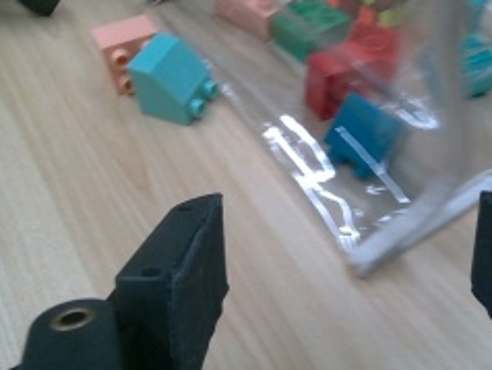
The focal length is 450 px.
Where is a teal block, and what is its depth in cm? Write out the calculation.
Location: (176, 87)
Edge pixels: (139, 52), (202, 115)
Apparent span = sqrt((202 - 139)**2 + (115 - 52)**2) = 89 px
Actual span ~ 4.3 cm
Distance from the camera = focal length * actual span / apparent span = 450 * 4.3 / 89 = 21.7 cm
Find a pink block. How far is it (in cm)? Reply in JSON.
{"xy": [120, 36], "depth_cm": 23.5}
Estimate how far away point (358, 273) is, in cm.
19.6
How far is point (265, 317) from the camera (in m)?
0.183
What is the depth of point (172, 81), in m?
0.226
